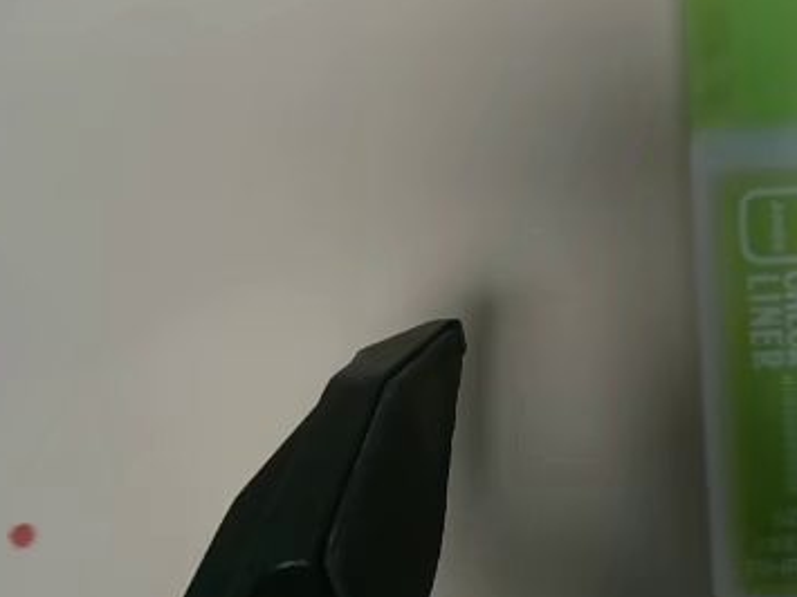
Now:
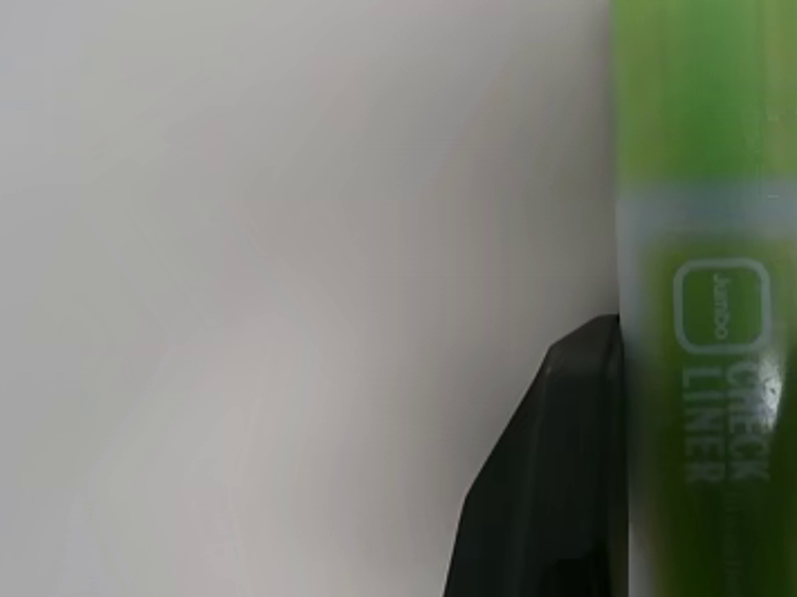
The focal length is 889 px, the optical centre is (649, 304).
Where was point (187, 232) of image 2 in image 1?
[303, 183]
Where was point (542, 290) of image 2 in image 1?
[613, 357]
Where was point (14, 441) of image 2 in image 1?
[78, 317]
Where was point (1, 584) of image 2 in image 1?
[22, 445]
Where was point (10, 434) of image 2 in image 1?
[76, 310]
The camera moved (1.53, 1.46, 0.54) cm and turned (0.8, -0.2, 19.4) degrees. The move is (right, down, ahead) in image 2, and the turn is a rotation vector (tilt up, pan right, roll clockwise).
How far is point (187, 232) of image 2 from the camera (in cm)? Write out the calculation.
In image 1: (303, 183)
Lens distortion: small
Corrected for the turn = (303, 183) rotated by (-0.8, 0.2, -19.4) degrees = (288, 316)
Parallax in x = 288 - 187 = 101 px
Pixels from centre = 288 - 649 = -361 px
Depth = (focal length * move right - pixels from centre * move ahead) / parallax = (889 * 1.53 - (-361) * 0.54) / 101 = (1360.17 - (-194.94)) / 101 = 1555.11 / 101 = 15.4 cm
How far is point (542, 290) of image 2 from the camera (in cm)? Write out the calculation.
In image 1: (613, 357)
Lens distortion: small
Corrected for the turn = (613, 357) rotated by (-0.8, 0.2, -19.4) degrees = (638, 378)
Parallax in x = 638 - 542 = 96 px
Pixels from centre = 638 - 649 = -11 px
Depth = (focal length * move right - pixels from centre * move ahead) / parallax = (889 * 1.53 - (-11) * 0.54) / 96 = (1360.17 - (-5.94)) / 96 = 1366.11 / 96 = 14.2 cm
